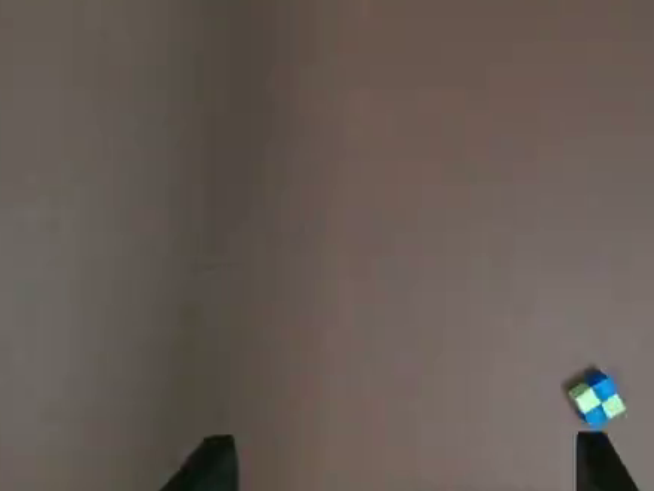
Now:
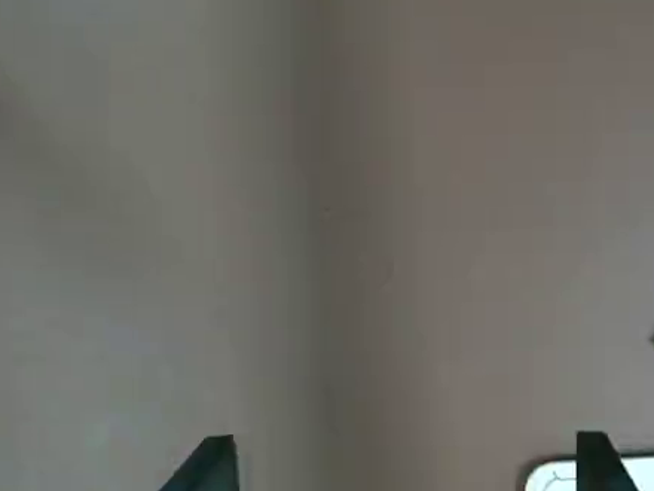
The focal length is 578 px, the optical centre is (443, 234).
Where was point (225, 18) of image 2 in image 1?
out of view
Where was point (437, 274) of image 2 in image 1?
[339, 278]
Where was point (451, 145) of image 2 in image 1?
[383, 130]
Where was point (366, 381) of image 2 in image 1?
[232, 390]
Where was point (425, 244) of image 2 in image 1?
[331, 241]
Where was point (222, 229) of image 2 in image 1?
[77, 178]
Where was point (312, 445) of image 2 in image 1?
[152, 457]
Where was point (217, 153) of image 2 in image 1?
[86, 81]
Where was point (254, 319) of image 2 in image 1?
[102, 296]
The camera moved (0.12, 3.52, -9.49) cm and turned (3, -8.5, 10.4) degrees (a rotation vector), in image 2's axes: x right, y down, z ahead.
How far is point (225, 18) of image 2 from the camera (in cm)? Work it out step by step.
In image 1: out of view, so can't triangulate
Depth: about 63.3 cm
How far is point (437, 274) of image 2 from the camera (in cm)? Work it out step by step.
In image 1: (339, 278)
Lens distortion: small
Corrected for the turn = (339, 278) rotated by (-3, 8.5, -10.4) degrees = (437, 318)
Parallax in y = 318 - 274 = 44 px
Pixels from centre = 318 - 234 = 84 px
Depth = (focal length * move down - pixels from centre * move ahead) / parallax = (578 * 3.52 - 84 * (-9.49)) / 44 = (2034.56 - (-797.16)) / 44 = 2831.72 / 44 = 64.4 cm
